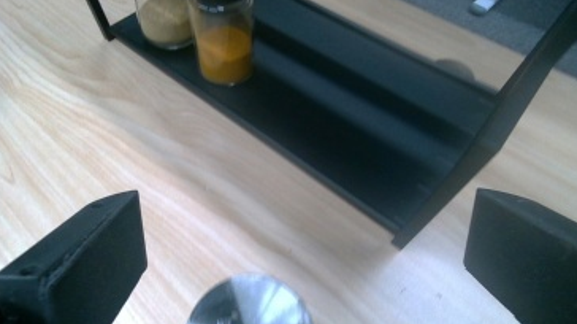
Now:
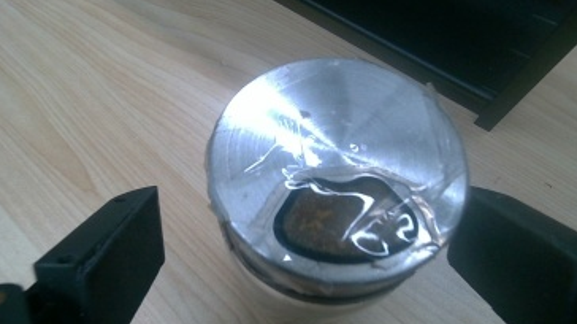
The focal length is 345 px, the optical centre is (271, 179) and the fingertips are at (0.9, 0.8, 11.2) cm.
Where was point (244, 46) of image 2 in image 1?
[223, 174]
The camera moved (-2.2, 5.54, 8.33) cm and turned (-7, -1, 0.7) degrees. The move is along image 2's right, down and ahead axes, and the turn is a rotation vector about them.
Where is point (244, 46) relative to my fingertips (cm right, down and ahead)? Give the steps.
Match in image 1: (223, 174)
Lens distortion: small
Corrected for the turn = (223, 174) rotated by (7, 1, -0.7) degrees = (228, 132)
Parallax in y = 132 - 46 = 86 px
Pixels from centre = 132 - 179 = -47 px
Depth = (focal length * move down - pixels from centre * move ahead) / parallax = (345 * 5.54 - (-47) * 8.33) / 86 = (1911.3 - (-391.51)) / 86 = 2302.81 / 86 = 26.8 cm
Right of the camera = (x - centre x) * depth / focal length = (244 - 271) * 26.8 / 345 = -2.1 cm
Down from the camera = (y - centre y) * depth / focal length = (46 - 179) * 26.8 / 345 = -10.3 cm
Offset = (right, down, depth) - fingertips = (-2.1, -10.3, 26.8) - (0.9, 0.8, 11.2) = (-3.0, -11.1, 15.6) cm
Would the fingertips close on that exact spot? no
